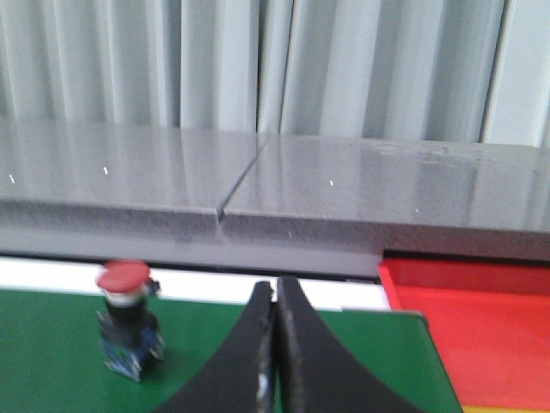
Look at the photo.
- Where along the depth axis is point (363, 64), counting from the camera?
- 106.4 centimeters
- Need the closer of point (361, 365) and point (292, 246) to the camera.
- point (361, 365)
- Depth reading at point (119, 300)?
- 28.2 centimeters
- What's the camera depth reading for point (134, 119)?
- 118.2 centimeters
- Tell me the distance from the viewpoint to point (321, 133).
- 114.2 centimeters
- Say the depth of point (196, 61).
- 109.9 centimeters
